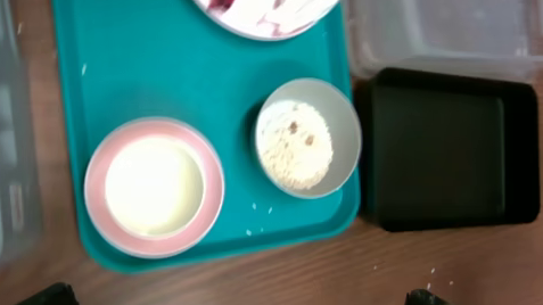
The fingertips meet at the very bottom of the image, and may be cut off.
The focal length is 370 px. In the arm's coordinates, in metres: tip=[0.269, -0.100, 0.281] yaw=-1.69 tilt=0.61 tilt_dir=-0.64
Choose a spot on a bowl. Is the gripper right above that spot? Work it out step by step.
Bowl: at (155, 178)
Spot straight below the gripper: (144, 225)
Error right in the picture ≈ 0.008 m
Error up in the picture ≈ 0.044 m
Picture right, in the arm's axes = (cos(yaw), sin(yaw)) = (cos(-1.69), sin(-1.69)) = (-0.119, -0.993)
Picture up, in the arm's axes = (-sin(yaw), cos(yaw)) = (0.993, -0.119)
Move = error right × picture right + error up × picture up = 0.008 × (-0.119, -0.993) + 0.044 × (0.993, -0.119) = (0.043, -0.013) m
Goal = tip + move = (0.269, -0.100) + (0.043, -0.013) = (0.312, -0.113) m
Distance to move = √(0.043² + (-0.013)²) = 0.045 m
Lined up (within 0.02 m)? 0.045 ≥ 0.02, so no
